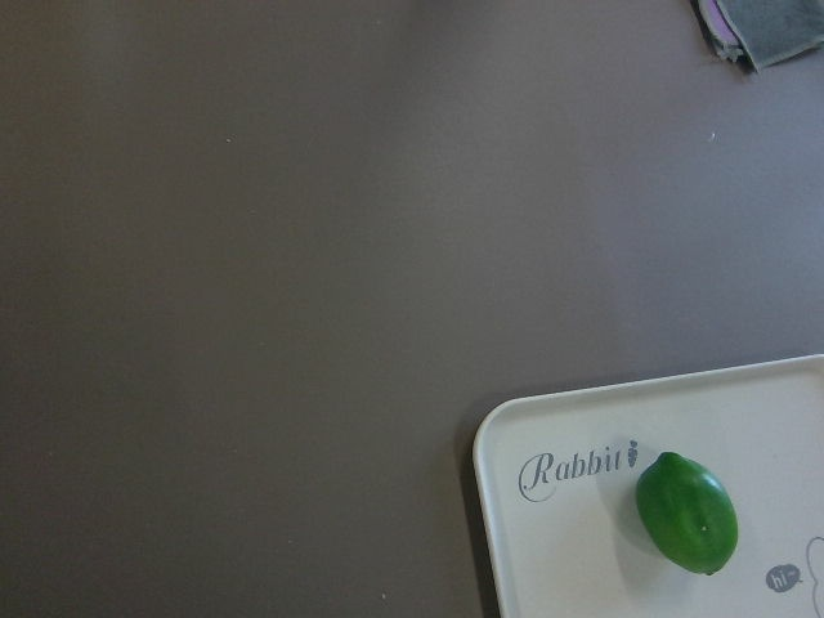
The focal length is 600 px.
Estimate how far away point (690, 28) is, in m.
0.499
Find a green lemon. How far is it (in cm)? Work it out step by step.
Position in the image: (685, 505)
Endpoints: (656, 545), (719, 482)
Apparent span = sqrt((719 - 656)^2 + (545 - 482)^2) = 89 px
True span ≈ 5.2 cm
Distance = focal length * true span / apparent span = 600 * 5.2 / 89 = 35.1 cm
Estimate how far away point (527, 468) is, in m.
0.371
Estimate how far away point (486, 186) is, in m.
0.414
